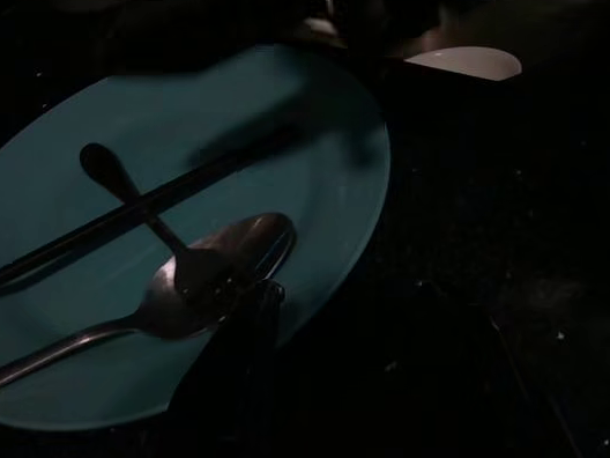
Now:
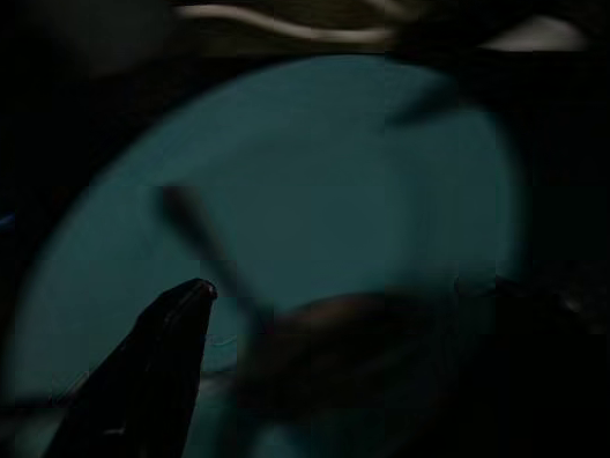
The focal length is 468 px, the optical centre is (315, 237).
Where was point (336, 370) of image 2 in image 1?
[223, 301]
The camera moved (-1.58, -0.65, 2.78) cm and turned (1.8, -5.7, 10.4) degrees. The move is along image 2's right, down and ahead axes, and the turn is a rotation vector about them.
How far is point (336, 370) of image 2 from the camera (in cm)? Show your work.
Same point in image 1: (223, 301)
Lens distortion: small
Without the rotation = (223, 301) rotated by (-1.8, 5.7, -10.4) degrees = (284, 326)
Parallax in x = 284 - 336 = -52 px
Pixels from centre = 284 - 315 = -31 px
Depth = (focal length * move right - pixels from centre * move ahead) / parallax = (468 * (-1.58) - (-31) * 2.78) / (-52) = (-739.44 - (-86.18)) / (-52) = -653.26 / (-52) = 12.6 cm
